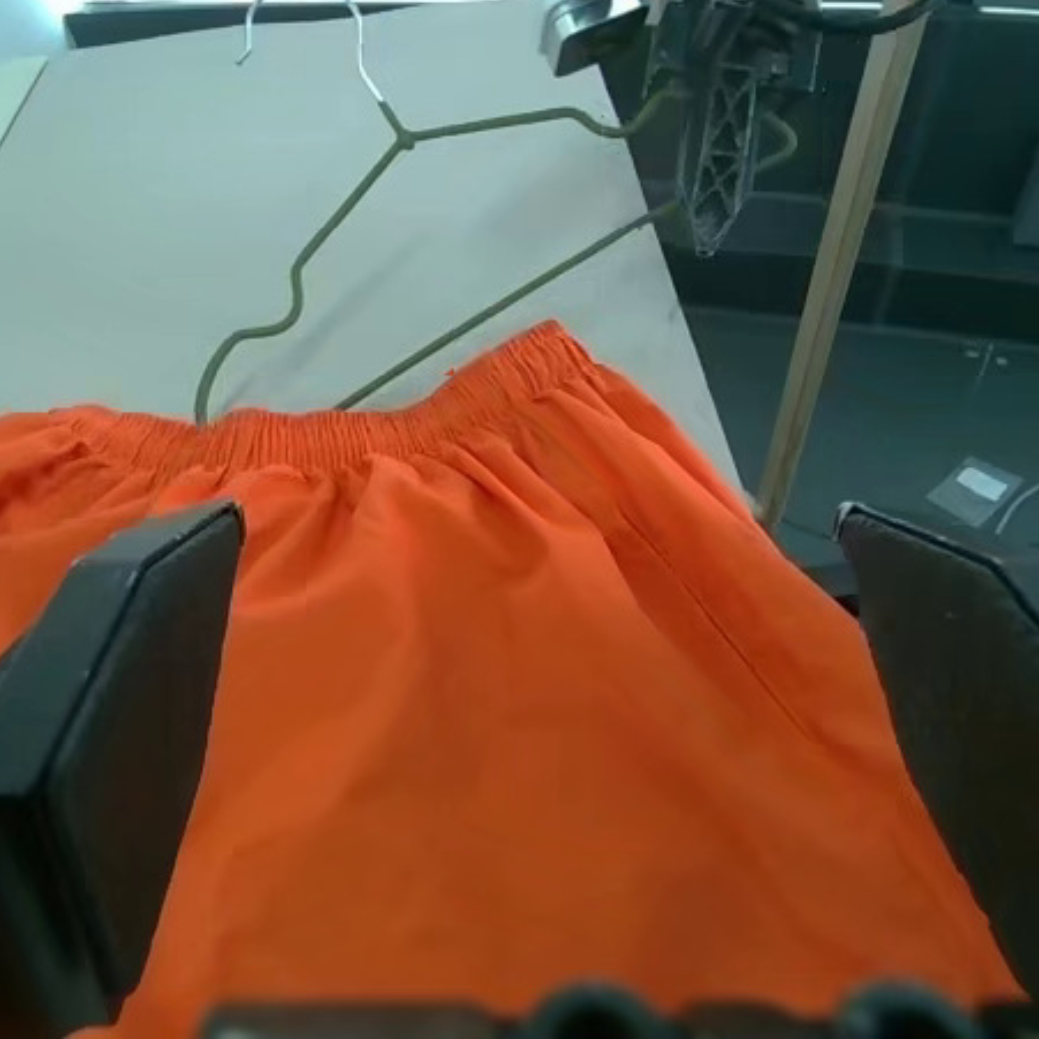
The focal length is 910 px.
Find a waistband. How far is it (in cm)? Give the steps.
Location: (487, 392)
Opposite edges: (101, 457), (597, 367)
Span in pixels = √((597 − 101)² + (457 − 367)²) = 504 px
Real span ≈ 19.1 cm
Depth = focal length × real span ÷ span in pixels = 910 × 19.1 ÷ 504 = 34.5 cm
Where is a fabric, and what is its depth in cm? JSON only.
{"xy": [549, 733], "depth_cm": 25.9}
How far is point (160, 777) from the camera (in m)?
0.078
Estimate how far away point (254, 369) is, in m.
0.410
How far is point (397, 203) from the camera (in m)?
0.488
